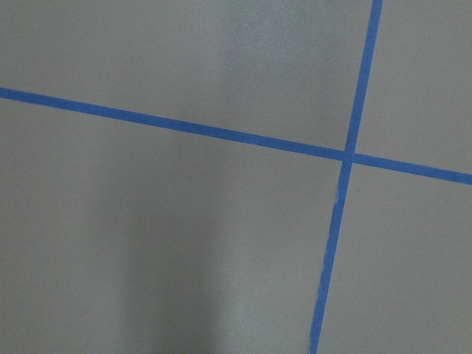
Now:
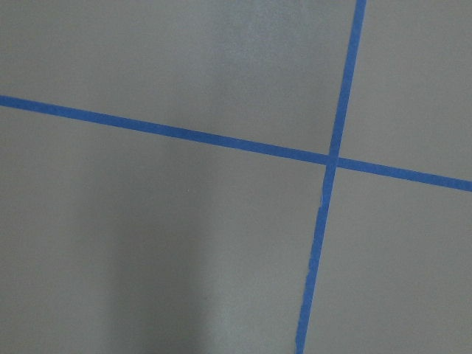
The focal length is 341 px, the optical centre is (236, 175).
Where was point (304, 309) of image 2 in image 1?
[319, 305]
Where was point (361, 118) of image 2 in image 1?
[378, 113]
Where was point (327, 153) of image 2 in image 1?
[343, 148]
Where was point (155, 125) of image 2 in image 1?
[171, 121]
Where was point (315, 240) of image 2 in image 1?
[330, 235]
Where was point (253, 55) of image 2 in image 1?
[269, 51]
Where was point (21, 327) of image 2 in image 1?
[40, 317]
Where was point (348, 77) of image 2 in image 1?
[365, 73]
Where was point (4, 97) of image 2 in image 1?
[24, 93]
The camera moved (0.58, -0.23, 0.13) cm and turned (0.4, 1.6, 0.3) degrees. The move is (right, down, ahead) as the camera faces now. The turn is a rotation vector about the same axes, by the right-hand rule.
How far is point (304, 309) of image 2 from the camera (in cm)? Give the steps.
Same point in image 1: (319, 305)
Lens distortion: small
With the camera's turn undone = (319, 305) rotated by (-0.4, -1.6, -0.3) degrees = (310, 306)
Parallax in x = 310 - 304 = 6 px, too small to triangulate
Depth by eye ≈ 33.3 cm
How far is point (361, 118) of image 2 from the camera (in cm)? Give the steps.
Same point in image 1: (378, 113)
Lens distortion: small
With the camera's turn undone = (378, 113) rotated by (-0.4, -1.6, -0.3) degrees = (366, 115)
Parallax in x = 366 - 361 = 5 px, too small to triangulate
Depth by eye ≈ 33.8 cm
